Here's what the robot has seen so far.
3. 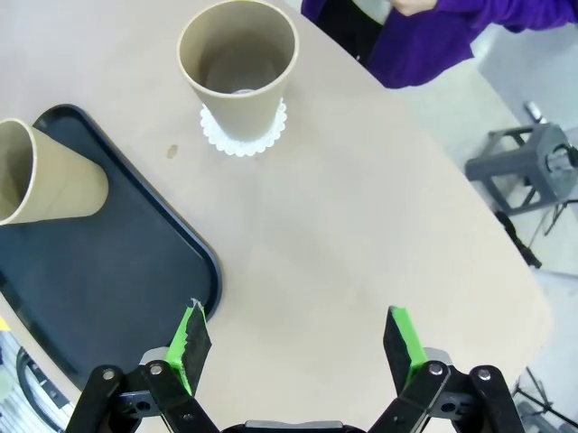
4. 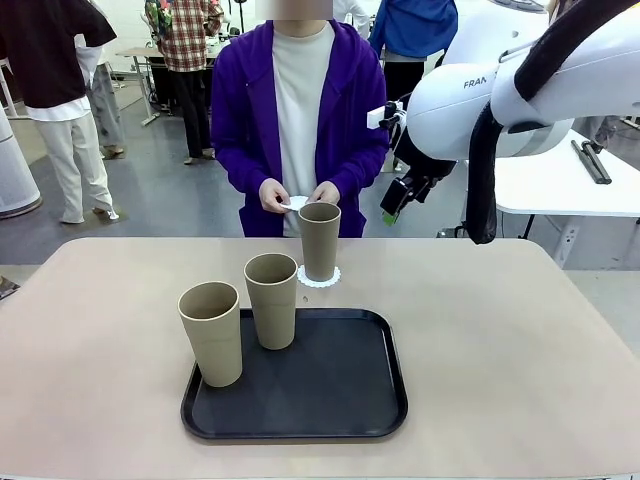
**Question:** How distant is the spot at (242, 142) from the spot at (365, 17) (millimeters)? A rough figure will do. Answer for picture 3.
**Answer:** 375 mm

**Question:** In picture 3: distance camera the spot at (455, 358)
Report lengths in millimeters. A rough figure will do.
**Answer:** 380 mm

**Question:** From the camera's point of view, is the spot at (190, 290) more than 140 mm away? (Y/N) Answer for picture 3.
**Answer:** Y

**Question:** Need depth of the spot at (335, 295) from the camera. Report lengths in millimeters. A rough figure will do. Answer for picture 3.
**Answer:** 365 mm

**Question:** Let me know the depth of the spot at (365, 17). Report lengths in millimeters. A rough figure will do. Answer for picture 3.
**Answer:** 506 mm

